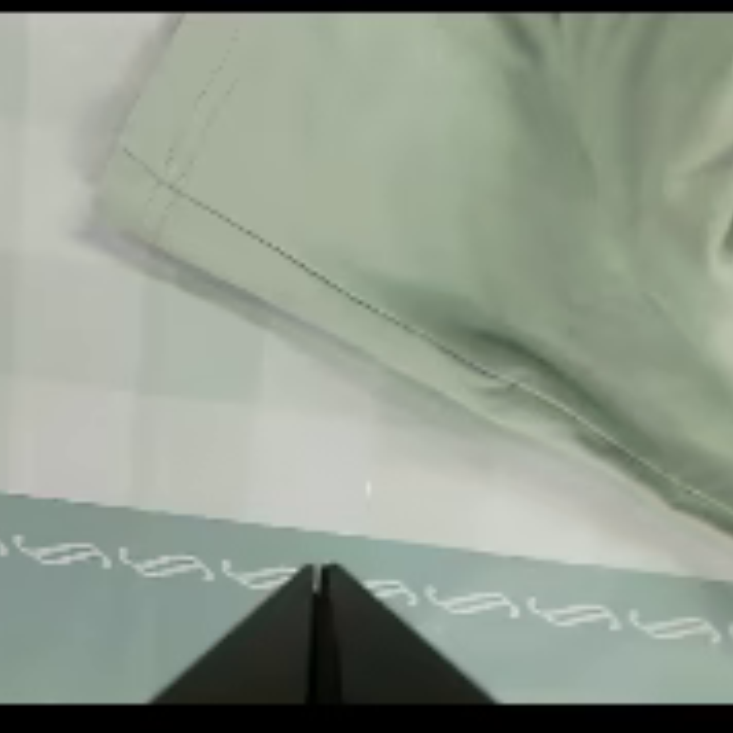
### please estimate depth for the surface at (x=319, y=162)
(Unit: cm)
29.9

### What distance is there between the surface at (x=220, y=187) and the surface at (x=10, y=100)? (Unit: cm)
6.9

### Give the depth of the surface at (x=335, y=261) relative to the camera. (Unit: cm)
30.6

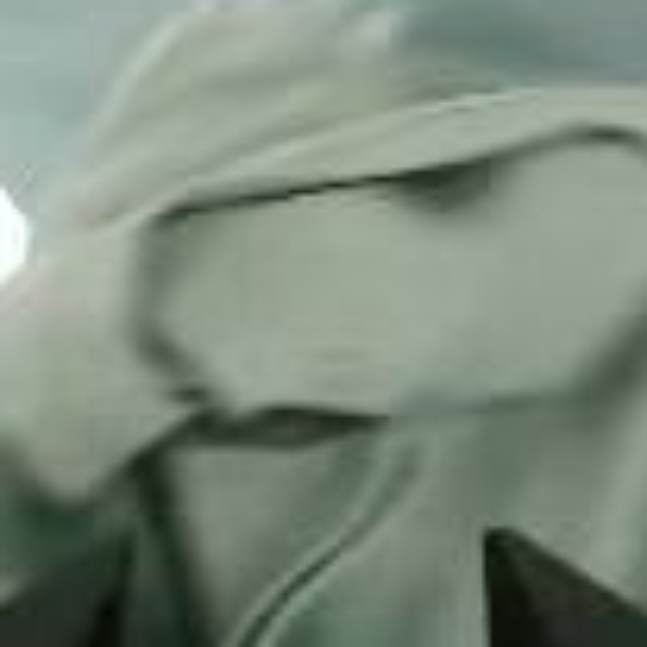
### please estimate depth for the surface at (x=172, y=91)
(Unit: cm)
38.4

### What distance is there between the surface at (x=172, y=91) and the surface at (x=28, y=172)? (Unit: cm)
6.5

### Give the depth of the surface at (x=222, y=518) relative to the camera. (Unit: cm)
34.1

